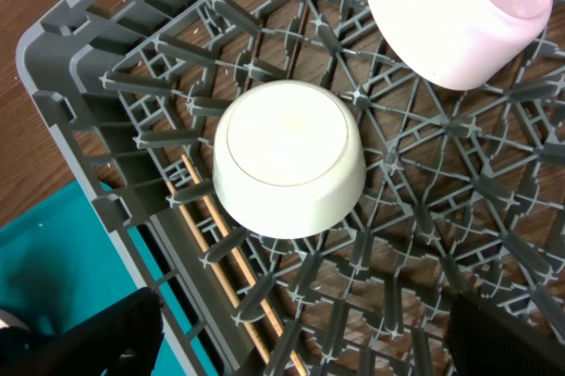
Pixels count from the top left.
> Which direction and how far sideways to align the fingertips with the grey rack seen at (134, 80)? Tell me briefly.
Probably 142 millimeters left.
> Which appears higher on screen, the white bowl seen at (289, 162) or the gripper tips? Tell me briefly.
The white bowl seen at (289, 162) is higher in the picture.
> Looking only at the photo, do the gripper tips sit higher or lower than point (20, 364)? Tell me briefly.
In the photo, the gripper tips appear higher than point (20, 364).
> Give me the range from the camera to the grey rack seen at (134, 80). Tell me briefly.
Somewhere near 292 millimeters.
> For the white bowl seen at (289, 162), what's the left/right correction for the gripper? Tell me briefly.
10 millimeters left or so.
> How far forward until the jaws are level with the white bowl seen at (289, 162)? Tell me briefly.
138 millimeters ahead.
